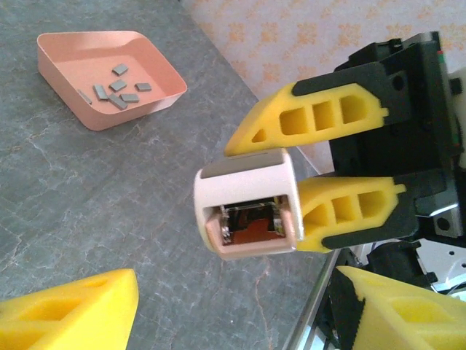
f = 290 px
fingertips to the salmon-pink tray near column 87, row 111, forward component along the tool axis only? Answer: about 268 mm
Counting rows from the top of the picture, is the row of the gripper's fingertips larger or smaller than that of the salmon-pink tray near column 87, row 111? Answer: larger
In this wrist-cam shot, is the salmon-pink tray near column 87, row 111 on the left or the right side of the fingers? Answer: left
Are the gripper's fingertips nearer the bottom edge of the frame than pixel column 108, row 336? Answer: no
